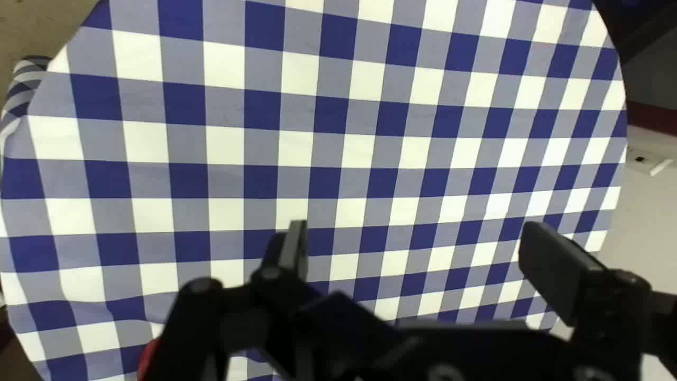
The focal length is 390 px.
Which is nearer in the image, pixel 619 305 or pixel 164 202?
pixel 619 305

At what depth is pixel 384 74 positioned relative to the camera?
1.517 feet

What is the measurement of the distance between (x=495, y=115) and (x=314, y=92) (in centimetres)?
25.7

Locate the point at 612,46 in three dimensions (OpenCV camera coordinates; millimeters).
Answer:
(384, -204, 544)

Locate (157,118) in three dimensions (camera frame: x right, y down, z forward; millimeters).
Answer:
(-190, -77, 408)

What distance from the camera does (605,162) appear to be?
0.63m

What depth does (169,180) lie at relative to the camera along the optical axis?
0.44 metres

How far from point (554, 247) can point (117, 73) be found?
0.41 m

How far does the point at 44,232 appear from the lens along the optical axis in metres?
0.42

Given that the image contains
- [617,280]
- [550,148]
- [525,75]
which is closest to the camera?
[617,280]

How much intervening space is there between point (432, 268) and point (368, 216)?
159mm

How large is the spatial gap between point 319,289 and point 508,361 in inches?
19.41

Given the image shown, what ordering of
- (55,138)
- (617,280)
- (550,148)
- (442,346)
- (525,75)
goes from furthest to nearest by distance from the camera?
(550,148)
(525,75)
(55,138)
(617,280)
(442,346)

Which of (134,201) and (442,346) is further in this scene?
(134,201)

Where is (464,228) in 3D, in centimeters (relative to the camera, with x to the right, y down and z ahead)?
(19.5, 5.7, 59.9)

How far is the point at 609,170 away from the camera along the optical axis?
0.64 metres

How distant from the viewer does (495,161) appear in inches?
22.22

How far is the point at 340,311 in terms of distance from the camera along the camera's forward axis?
0.09 meters

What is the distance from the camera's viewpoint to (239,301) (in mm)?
111

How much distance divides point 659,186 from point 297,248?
1062 millimetres

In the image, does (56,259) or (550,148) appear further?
(550,148)

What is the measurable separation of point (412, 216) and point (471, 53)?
0.749ft

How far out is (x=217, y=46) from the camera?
0.40 meters
